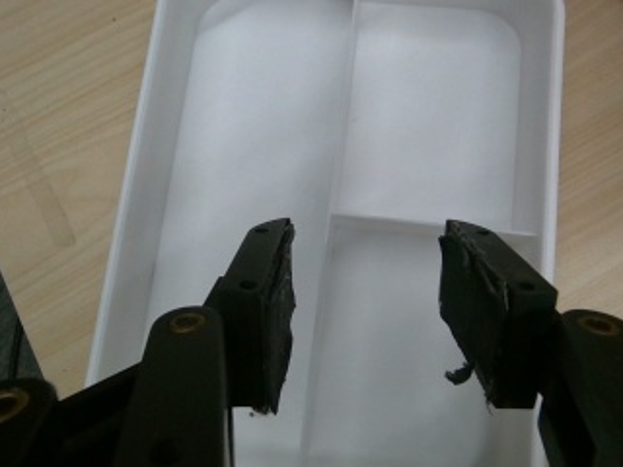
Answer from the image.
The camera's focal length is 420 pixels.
measured depth of the spot at x=37, y=131: 20.3cm.
nearest pick (the tray at pixel x=254, y=127, the spot at x=606, y=394): The spot at x=606, y=394.
the spot at x=115, y=125 depth from viewpoint: 19.9cm.
the spot at x=343, y=288 z-depth: 17.7cm.
est. distance the tray at pixel x=254, y=127 to the spot at x=115, y=125: 6.5cm.
